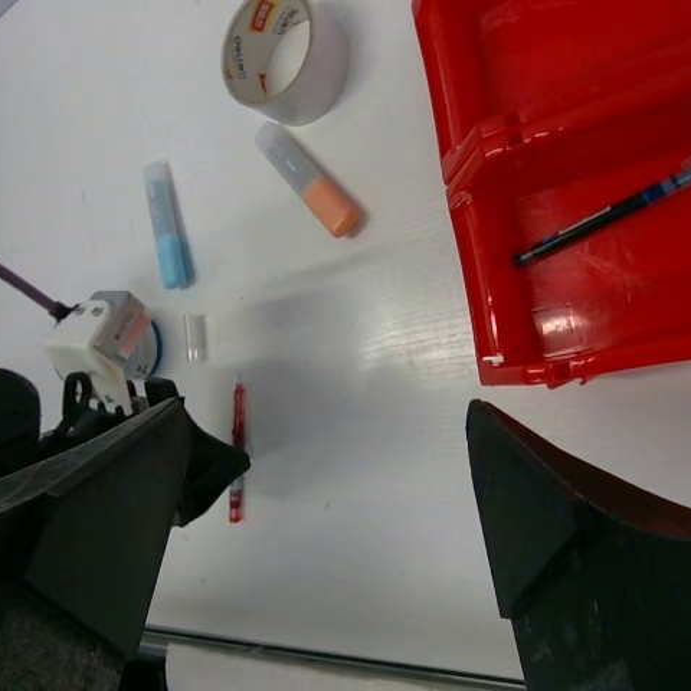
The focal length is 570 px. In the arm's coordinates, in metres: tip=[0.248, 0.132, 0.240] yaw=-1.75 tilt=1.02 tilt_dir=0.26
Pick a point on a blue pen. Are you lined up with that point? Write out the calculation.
Blue pen: at (173, 258)
Where the gripper would land if lowered vertically: (523, 384)
Offset right in the picture ≈ -0.313 m
Offset up in the picture ≈ 0.096 m
Picture right, in the arm's axes = (cos(yaw), sin(yaw)) = (cos(-1.75), sin(-1.75)) = (-0.178, -0.984)
Picture up, in the arm's axes = (-sin(yaw), cos(yaw)) = (0.984, -0.178)
Move = offset right × picture right + offset up × picture up = -0.313 × (-0.178, -0.984) + 0.096 × (0.984, -0.178) = (0.150, 0.291) m
New position = tip + move = (0.248, 0.132) + (0.150, 0.291) = (0.398, 0.423) m
Length of the move = √(0.150² + 0.291²) = 0.327 m
Lined up (within 0.02 m)? 0.327 ≥ 0.02, so no
